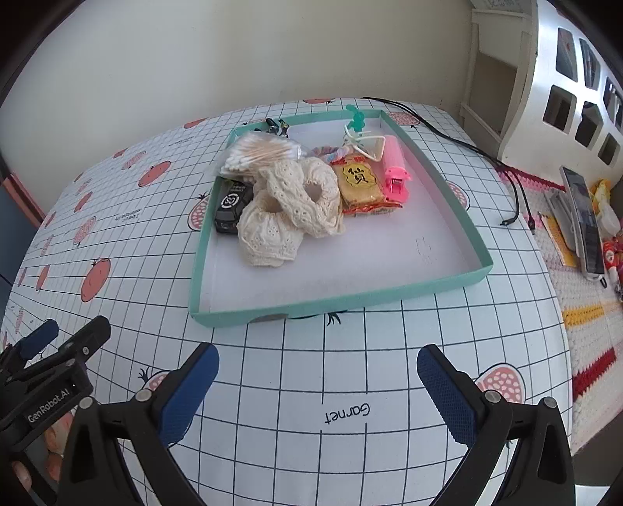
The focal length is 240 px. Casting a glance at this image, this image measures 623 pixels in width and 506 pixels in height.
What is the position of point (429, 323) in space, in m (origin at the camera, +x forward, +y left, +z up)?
(0.164, -0.085, -0.037)

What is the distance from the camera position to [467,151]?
0.926 feet

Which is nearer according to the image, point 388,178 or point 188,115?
point 388,178

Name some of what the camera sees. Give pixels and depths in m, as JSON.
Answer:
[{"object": "black packet", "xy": [230, 204], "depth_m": 0.203}, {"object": "pink hair roller", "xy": [393, 167], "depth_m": 0.216}, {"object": "shallow teal tray", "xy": [340, 301], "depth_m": 0.155}, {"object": "yellow snack packet", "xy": [359, 182], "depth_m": 0.205}]

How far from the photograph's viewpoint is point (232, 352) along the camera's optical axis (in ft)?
0.545

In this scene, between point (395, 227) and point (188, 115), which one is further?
point (188, 115)

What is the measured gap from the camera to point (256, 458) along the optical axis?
0.125 m

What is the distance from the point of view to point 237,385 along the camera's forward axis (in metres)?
0.153

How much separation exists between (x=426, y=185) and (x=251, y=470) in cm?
30.9

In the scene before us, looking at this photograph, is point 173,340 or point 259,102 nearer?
point 173,340

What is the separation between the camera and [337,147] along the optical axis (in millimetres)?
271

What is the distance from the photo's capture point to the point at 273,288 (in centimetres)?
18.9

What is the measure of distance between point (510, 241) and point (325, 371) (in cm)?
23.2

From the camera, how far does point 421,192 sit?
23.2cm

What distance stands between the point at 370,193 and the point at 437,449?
0.692ft

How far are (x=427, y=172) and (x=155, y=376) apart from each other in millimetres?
333

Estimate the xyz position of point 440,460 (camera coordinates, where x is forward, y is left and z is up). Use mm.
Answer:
(110, -85, -128)

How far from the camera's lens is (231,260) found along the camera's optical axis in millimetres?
207
